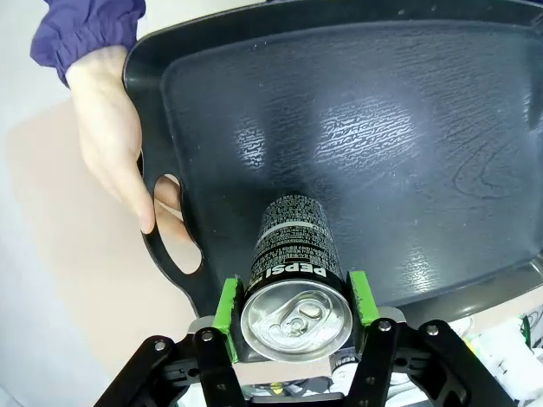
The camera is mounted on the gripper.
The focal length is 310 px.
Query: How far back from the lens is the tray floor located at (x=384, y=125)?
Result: Close to 24 centimetres.
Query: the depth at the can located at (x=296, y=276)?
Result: I'd estimate 13 centimetres.
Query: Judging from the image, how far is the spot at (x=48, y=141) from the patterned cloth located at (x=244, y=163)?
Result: I can't find the patterned cloth in this picture.
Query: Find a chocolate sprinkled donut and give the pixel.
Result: I don't see any chocolate sprinkled donut in this image.
